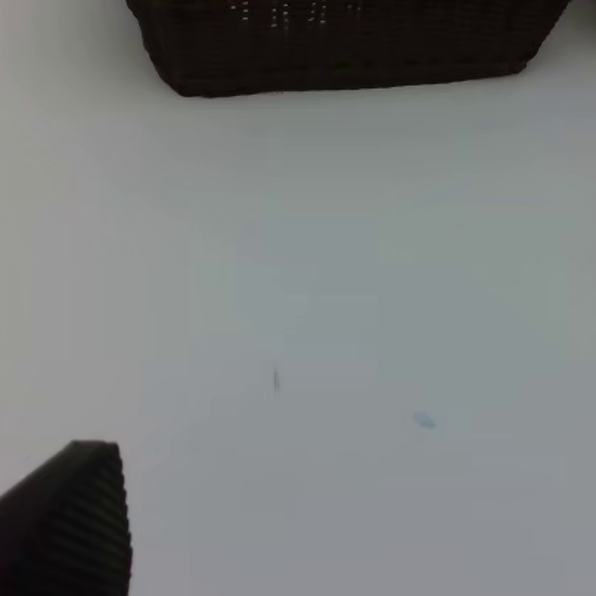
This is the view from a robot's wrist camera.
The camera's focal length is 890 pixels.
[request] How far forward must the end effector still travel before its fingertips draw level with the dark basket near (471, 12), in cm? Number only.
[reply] 43.1
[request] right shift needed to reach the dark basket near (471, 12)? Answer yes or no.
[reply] Yes
